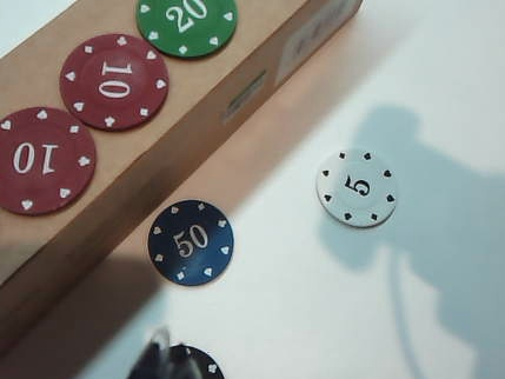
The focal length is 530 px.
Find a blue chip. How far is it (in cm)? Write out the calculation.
Position in the image: (190, 244)
Edge pixels: (148, 243), (233, 243)
Size in pixels = 233 − 148 = 85 px
Physical size ≈ 3.8 cm
Depth = focal length × physical size ÷ size in pixels = 530 × 3.8 ÷ 85 = 23.7 cm
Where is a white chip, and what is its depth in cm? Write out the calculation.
Position in the image: (357, 188)
Edge pixels: (317, 188), (397, 188)
Size in pixels = 397 − 317 = 80 px
Physical size ≈ 3.8 cm
Depth = focal length × physical size ÷ size in pixels = 530 × 3.8 ÷ 80 = 25.2 cm
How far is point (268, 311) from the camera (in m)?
0.233
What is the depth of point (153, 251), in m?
0.238
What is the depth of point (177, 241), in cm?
24.0
